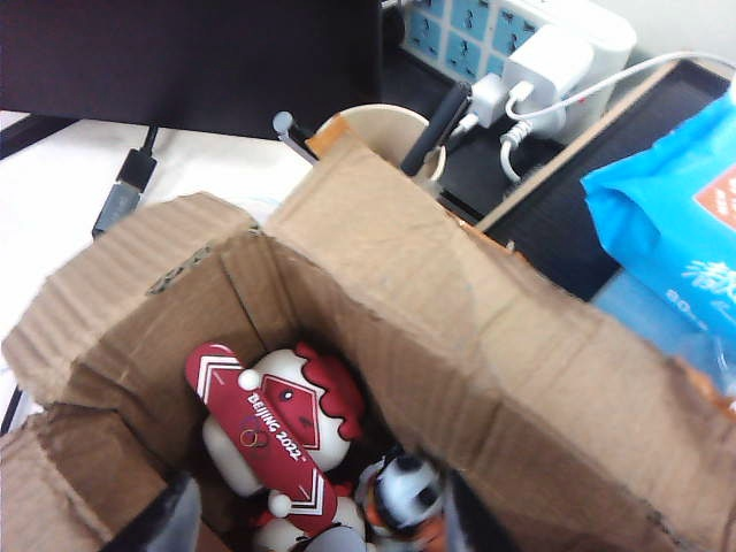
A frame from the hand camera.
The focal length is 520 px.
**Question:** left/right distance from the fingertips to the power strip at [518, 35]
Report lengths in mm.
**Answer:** 99 mm right

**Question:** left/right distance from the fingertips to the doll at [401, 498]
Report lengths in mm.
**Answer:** 18 mm right

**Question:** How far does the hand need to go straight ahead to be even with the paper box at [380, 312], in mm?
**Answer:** 92 mm

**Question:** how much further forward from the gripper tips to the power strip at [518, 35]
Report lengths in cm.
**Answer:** 32.6 cm

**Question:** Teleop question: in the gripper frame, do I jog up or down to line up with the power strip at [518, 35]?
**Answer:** up

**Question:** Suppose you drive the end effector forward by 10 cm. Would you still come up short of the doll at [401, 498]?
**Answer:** no

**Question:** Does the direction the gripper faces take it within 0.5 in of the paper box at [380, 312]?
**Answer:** no

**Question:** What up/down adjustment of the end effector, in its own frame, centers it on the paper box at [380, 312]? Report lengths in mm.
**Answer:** 29 mm down

